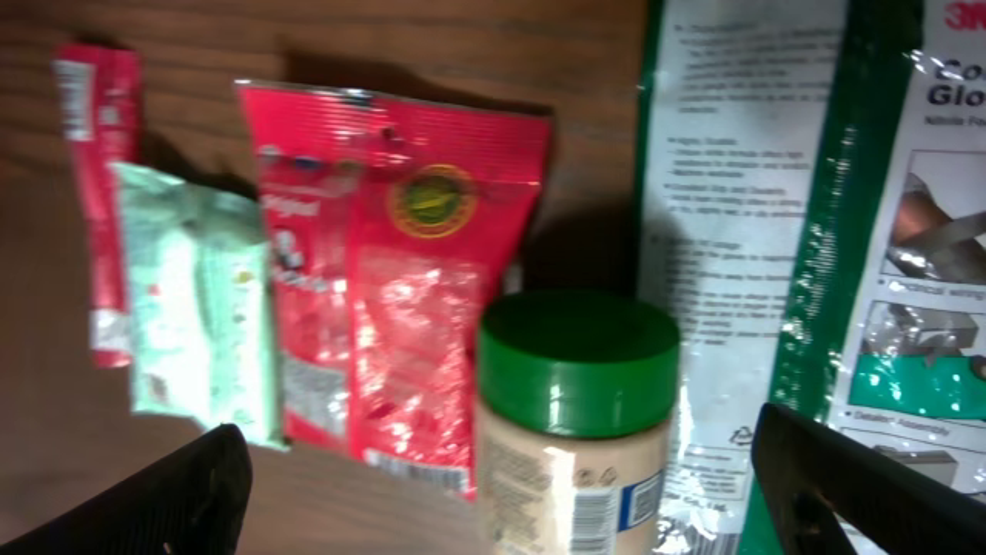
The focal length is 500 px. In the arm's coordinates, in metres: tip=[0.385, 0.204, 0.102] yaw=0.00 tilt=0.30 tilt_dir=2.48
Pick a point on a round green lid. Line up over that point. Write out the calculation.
Round green lid: at (576, 346)
Where the gripper would land: (531, 356)
Error right in the image ≈ 0.012 m
Error up in the image ≈ 0.001 m
Image right, in the arm's axes = (cos(yaw), sin(yaw)) = (cos(0.00), sin(0.00)) = (1.000, 0.000)
Image up, in the arm's axes = (-sin(yaw), cos(yaw)) = (0.000, 1.000)
Move = error right * image right + error up * image up = 0.012 * (1.000, 0.000) + 0.001 * (0.000, 1.000) = (0.012, 0.001) m
New position = tip + move = (0.385, 0.204) + (0.012, 0.001) = (0.397, 0.205) m
Length of the move = sqrt(0.012^2 + 0.001^2) = 0.012 m
Lined up to begin with (within 0.02 m)? 0.012 < 0.02, so yes
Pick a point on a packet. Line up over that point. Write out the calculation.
Packet: at (97, 71)
Where the gripper would land: (531, 356)
Error right in the image ≈ -0.195 m
Error up in the image ≈ 0.089 m
Image right, in the arm's axes = (cos(yaw), sin(yaw)) = (cos(0.00), sin(0.00)) = (1.000, 0.000)
Image up, in the arm's axes = (-sin(yaw), cos(yaw)) = (0.000, 1.000)
Move = error right * image right + error up * image up = -0.195 * (1.000, 0.000) + 0.089 * (0.000, 1.000) = (-0.195, 0.089) m
New position = tip + move = (0.385, 0.204) + (-0.195, 0.089) = (0.190, 0.293) m
Length of the move = sqrt((-0.195)^2 + 0.089^2) = 0.214 m
Lined up to begin with (within 0.02 m)? 0.214 >= 0.02, so no
